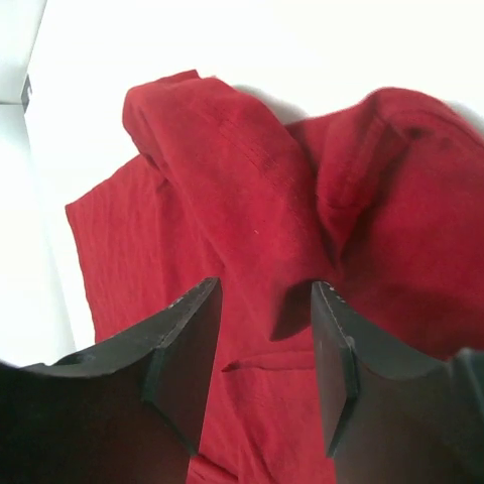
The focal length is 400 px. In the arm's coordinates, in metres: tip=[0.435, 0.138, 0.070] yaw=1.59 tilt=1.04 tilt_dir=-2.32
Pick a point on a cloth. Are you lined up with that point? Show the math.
Cloth: at (264, 290)
Where the gripper would land, going straight down: (300, 282)
Error right in the picture ≈ -0.017 m
Error up in the picture ≈ -0.007 m
Picture right, in the arm's axes = (cos(yaw), sin(yaw)) = (cos(1.59), sin(1.59)) = (-0.019, 1.000)
Picture up, in the arm's axes = (-sin(yaw), cos(yaw)) = (-1.000, -0.019)
Move = error right × picture right + error up × picture up = -0.017 × (-0.019, 1.000) + (-0.007) × (-1.000, -0.019) = (0.007, -0.017) m
Target = tip + move = (0.435, 0.138) + (0.007, -0.017) = (0.442, 0.121) m
Distance to move = √(0.007² + (-0.017)²) = 0.018 m
Lined up (within 0.02 m)? 0.018 < 0.02, so yes
